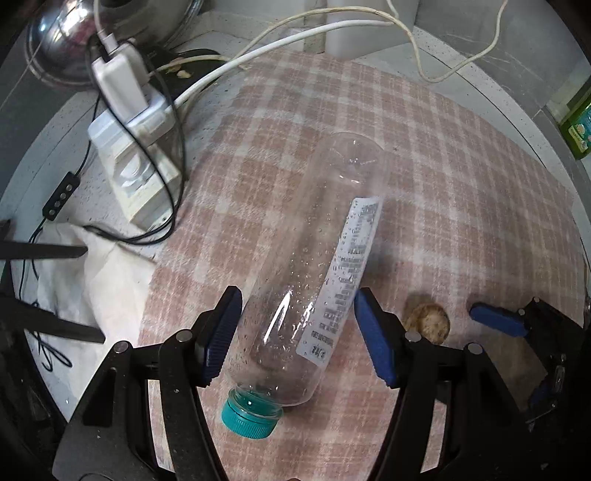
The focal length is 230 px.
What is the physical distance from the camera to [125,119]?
0.116 m

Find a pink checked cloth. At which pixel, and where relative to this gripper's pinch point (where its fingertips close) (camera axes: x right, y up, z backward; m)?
[462, 185], offset (0.167, 0.083, -0.050)

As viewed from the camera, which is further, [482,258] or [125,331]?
[482,258]

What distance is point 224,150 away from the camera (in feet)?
0.563

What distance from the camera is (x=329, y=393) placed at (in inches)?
4.85

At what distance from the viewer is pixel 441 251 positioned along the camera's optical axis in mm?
158

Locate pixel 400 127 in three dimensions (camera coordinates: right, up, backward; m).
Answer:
(0.105, 0.108, -0.195)

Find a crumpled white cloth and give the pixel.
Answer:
[96, 281]

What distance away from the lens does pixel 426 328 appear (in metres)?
0.122

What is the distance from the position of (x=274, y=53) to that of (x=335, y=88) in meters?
0.097

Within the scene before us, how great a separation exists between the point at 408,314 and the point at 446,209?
0.100m

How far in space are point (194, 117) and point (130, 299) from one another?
0.176 metres

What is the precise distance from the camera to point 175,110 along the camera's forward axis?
12.7 centimetres

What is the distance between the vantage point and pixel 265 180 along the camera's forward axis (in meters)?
0.166

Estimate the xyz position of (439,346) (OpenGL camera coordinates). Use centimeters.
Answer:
(5.6, -4.3, -6.7)

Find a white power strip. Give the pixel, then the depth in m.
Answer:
(137,167), 0.126 m

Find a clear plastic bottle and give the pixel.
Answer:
(314,266)

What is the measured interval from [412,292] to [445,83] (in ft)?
1.166

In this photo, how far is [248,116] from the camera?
185 mm

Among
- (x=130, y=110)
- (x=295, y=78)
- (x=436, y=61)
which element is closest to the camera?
(x=130, y=110)

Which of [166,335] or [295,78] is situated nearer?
[166,335]
